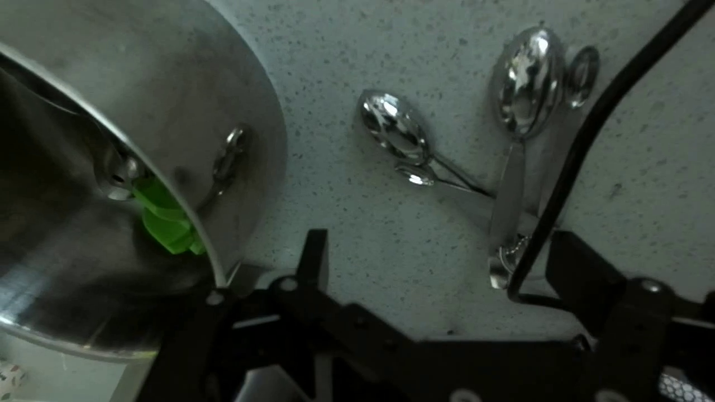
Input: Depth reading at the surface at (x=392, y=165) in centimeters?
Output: 22.8
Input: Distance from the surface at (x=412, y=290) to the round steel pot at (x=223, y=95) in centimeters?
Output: 19.0
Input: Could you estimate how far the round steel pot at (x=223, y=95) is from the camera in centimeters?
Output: 15.9
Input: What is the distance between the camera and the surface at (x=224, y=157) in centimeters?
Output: 15.1
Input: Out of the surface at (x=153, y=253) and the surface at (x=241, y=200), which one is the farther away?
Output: surface at (x=153, y=253)
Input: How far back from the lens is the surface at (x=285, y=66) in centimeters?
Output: 20.3
